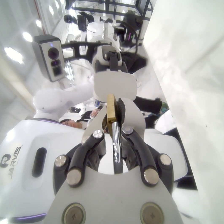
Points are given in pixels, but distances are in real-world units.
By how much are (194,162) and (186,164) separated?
0.557ft

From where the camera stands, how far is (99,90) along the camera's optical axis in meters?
0.13

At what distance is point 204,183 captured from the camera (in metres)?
0.18

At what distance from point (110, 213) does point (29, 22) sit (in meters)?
4.75

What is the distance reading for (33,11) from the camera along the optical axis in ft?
9.46

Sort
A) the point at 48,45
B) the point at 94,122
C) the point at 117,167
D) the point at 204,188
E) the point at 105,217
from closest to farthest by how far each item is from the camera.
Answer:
the point at 105,217, the point at 117,167, the point at 94,122, the point at 48,45, the point at 204,188

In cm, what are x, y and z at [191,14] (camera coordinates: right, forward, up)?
(17.3, 18.5, 21.3)

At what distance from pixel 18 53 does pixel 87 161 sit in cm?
421.7

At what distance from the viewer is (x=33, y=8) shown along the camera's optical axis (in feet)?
9.30

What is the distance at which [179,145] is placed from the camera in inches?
14.19

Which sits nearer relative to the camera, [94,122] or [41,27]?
[94,122]

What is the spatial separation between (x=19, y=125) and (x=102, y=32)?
36.4 centimetres

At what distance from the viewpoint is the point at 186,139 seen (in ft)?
0.73

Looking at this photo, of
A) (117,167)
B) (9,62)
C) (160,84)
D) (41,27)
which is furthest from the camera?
(41,27)

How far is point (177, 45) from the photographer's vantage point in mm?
238

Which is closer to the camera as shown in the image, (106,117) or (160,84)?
(106,117)

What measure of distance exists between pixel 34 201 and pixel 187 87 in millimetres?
435

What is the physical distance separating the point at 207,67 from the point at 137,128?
19.3cm

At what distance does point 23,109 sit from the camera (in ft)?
11.56

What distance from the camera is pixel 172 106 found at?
26.6cm

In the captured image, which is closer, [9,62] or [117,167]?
[117,167]

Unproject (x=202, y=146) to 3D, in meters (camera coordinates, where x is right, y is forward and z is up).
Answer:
(0.176, 0.185, -0.069)

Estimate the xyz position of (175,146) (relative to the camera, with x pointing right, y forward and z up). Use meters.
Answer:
(0.227, 0.354, -0.124)
